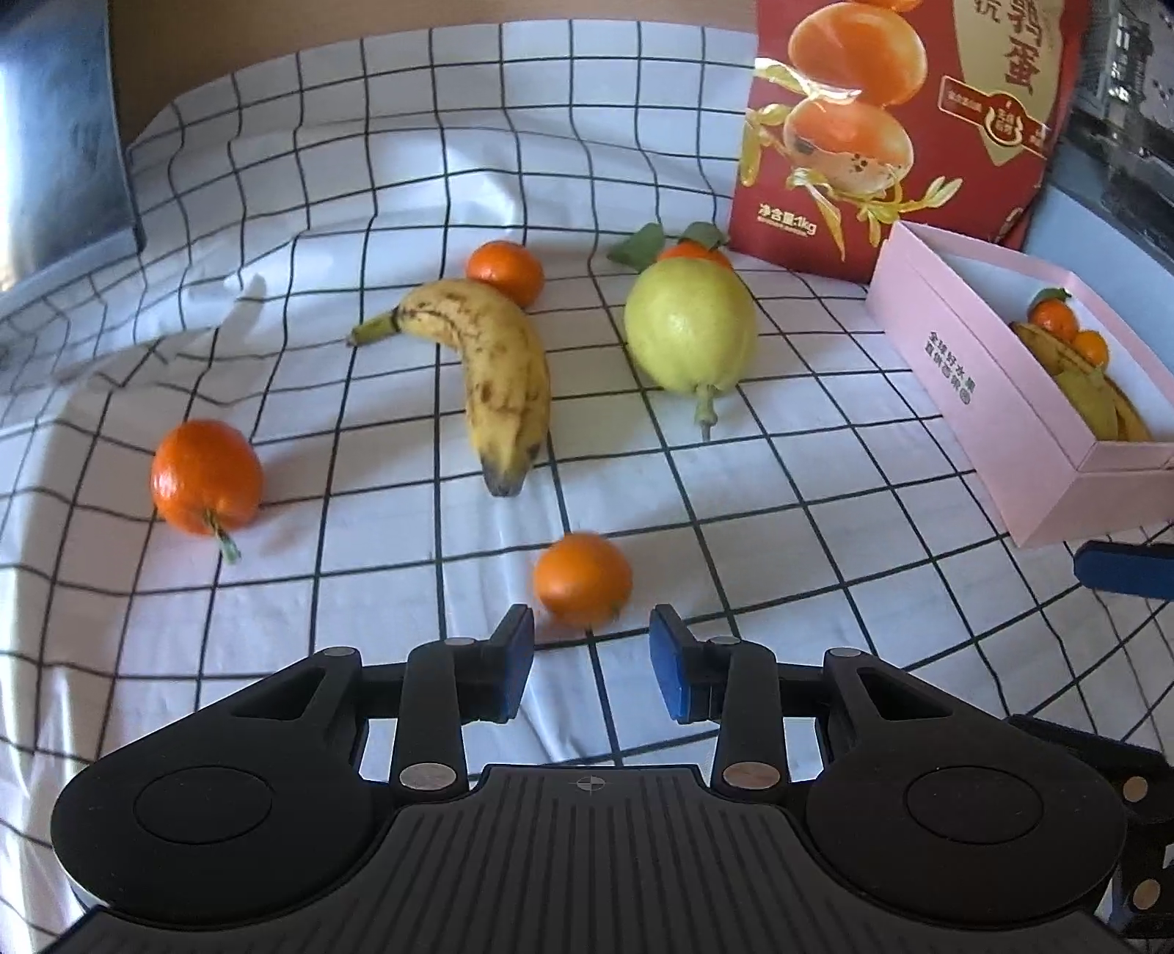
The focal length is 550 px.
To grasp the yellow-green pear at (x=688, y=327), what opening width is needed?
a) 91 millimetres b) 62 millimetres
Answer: b
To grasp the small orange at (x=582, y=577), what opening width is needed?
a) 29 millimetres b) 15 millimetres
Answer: a
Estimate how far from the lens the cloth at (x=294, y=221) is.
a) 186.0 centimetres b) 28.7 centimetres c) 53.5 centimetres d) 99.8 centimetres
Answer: b
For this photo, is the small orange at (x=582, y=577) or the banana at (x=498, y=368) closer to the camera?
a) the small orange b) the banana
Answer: a
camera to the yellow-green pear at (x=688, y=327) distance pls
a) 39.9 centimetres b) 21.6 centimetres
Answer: b
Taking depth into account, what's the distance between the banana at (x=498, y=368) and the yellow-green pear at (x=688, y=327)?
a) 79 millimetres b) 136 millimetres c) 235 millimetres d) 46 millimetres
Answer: a
